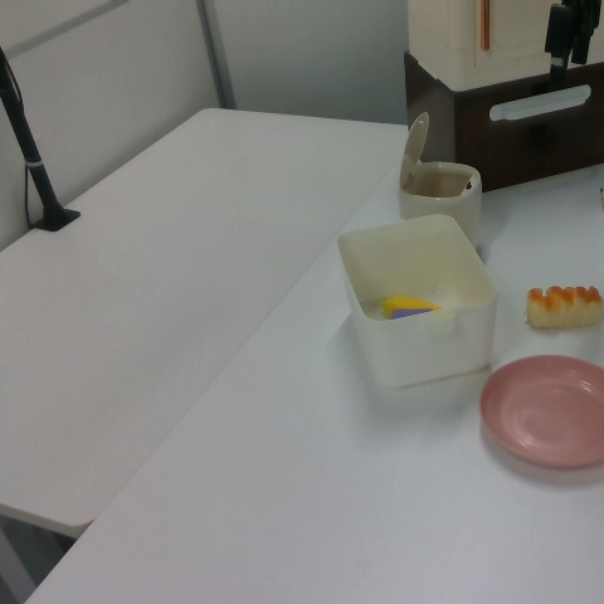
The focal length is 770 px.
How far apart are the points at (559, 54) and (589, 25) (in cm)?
10.3
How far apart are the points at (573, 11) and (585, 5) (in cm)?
4.5
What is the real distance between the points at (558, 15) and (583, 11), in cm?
5.3
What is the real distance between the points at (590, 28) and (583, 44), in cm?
3.2
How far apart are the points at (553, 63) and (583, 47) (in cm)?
10.0
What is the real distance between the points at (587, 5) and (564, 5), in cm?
4.8
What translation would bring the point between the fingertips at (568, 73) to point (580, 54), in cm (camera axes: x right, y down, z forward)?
2.3, -3.4, 2.2
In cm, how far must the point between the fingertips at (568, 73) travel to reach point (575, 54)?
4.6
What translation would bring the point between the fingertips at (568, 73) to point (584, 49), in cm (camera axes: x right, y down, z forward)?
2.7, -3.9, 1.6
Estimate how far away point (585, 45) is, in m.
1.095
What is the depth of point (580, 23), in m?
1.013
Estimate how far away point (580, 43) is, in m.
1.097
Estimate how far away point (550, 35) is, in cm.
99.5
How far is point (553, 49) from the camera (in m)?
1.003
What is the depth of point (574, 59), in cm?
111.4
